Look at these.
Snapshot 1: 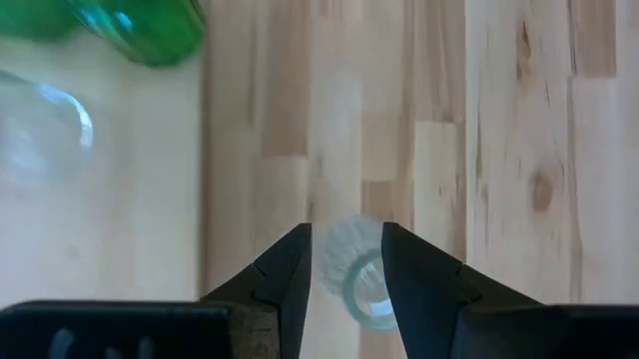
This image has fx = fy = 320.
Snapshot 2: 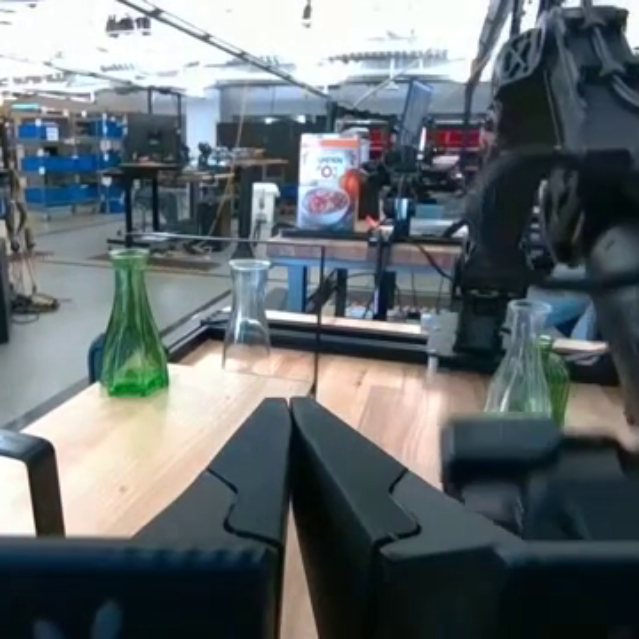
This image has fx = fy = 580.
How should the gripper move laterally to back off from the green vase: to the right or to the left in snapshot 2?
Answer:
Right.
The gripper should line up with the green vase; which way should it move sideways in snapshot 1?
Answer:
Left.
